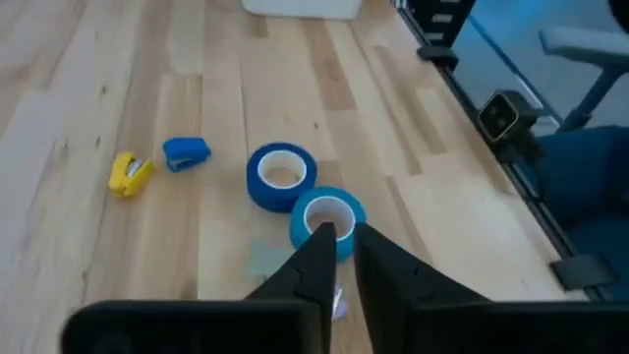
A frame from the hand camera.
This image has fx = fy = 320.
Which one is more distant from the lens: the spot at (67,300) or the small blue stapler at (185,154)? small blue stapler at (185,154)
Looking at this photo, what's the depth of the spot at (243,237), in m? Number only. 0.266
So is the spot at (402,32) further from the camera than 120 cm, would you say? no
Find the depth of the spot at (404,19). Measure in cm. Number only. 54.1
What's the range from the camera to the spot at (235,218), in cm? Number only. 27.5
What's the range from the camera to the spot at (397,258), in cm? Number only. 7.7
